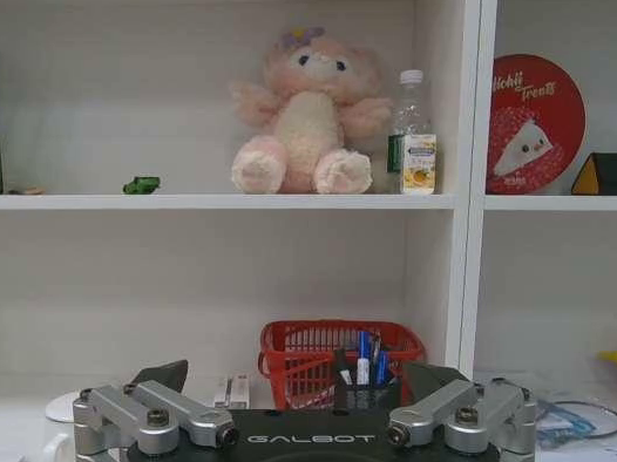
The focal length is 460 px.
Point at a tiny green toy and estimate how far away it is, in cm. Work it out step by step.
Pixel: (141, 185)
Edge pixels: (124, 185), (160, 185)
Apparent size = 160 - 124 = 36 px
Physical size ≈ 5.9 cm
Depth = focal length · physical size / apparent size = 460 · 5.9 / 36 = 75.4 cm
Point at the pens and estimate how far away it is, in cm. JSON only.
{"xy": [365, 357], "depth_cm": 65.2}
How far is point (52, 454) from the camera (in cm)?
49.8
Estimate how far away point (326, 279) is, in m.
0.86
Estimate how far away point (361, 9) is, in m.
0.78
